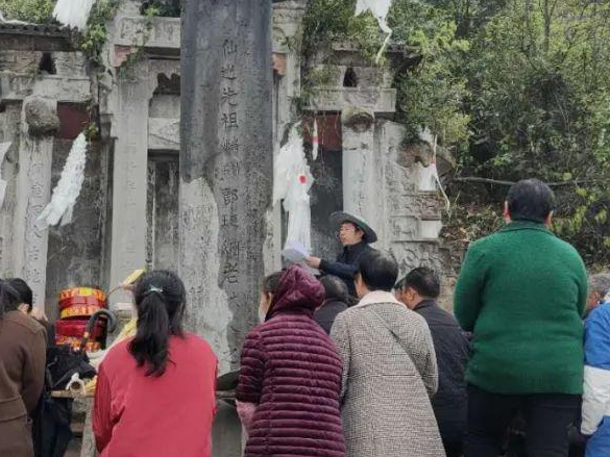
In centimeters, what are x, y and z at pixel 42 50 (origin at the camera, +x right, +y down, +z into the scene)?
(-345, -234, 1059)

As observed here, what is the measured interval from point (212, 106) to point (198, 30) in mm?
571

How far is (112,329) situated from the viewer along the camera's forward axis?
27.1 feet

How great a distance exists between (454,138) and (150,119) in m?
5.16

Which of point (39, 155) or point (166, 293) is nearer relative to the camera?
point (166, 293)

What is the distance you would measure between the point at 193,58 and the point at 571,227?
9.61m

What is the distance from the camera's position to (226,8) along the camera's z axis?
5.78m

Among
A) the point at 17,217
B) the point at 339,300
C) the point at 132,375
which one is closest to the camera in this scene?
the point at 132,375

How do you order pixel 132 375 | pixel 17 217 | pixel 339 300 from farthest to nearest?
1. pixel 17 217
2. pixel 339 300
3. pixel 132 375

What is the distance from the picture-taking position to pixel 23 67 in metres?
10.5

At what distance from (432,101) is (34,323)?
9.16 metres

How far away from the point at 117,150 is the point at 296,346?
702 cm

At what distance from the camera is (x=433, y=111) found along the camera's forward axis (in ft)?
40.3

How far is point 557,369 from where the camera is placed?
13.8 feet

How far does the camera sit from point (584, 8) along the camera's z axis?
1563 centimetres

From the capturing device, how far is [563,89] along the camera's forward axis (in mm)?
14499

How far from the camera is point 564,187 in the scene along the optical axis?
47.1 feet

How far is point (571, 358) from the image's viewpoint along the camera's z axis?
14.0 feet

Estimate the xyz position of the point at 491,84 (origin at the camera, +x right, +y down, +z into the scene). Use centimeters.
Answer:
(330, -257, 1511)

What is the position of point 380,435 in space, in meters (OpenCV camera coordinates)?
(0.38, 1.07, 4.36)

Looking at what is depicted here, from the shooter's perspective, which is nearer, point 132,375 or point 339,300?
point 132,375

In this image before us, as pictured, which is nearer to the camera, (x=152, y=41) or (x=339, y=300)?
(x=339, y=300)

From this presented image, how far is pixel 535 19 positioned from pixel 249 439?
1322cm
